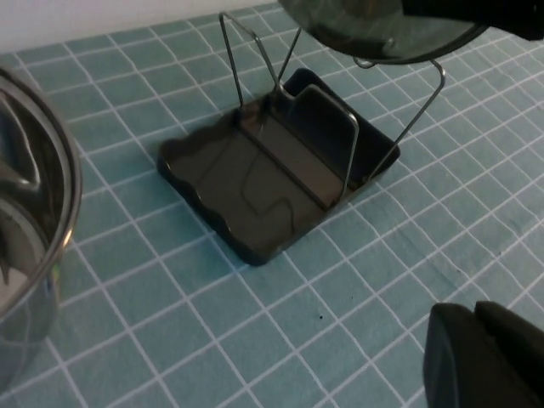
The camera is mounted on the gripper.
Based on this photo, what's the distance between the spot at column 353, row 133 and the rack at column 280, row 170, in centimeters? around 10.3 cm
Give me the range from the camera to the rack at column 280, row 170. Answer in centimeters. around 51.7 cm
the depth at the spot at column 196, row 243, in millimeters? around 440 mm
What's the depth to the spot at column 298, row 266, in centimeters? around 45.1 cm
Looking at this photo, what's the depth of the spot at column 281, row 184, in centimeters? around 50.6 cm
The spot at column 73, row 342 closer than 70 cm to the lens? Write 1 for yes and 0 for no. 1
